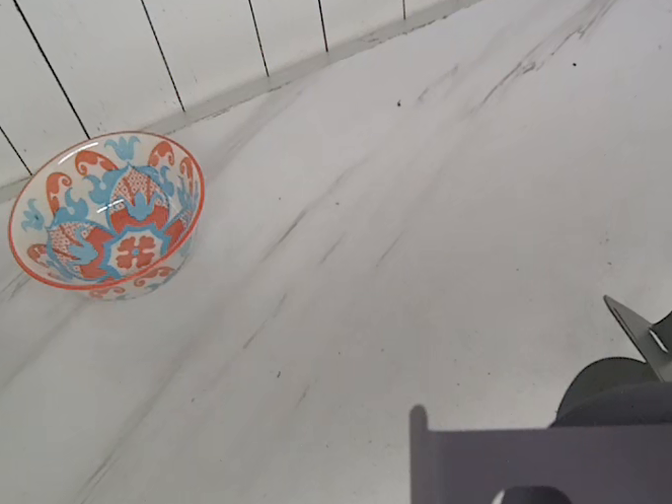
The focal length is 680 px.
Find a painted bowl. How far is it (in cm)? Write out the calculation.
Pixel: (107, 208)
Edges: (28, 184), (191, 239)
Apparent size = √((191 - 28)² + (239 - 184)²) = 172 px
Physical size ≈ 11.0 cm
Distance from the camera = focal length · physical size / apparent size = 680 · 11.0 / 172 = 43.5 cm
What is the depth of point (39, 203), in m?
0.45
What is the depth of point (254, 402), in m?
0.41
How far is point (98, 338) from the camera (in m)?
0.44
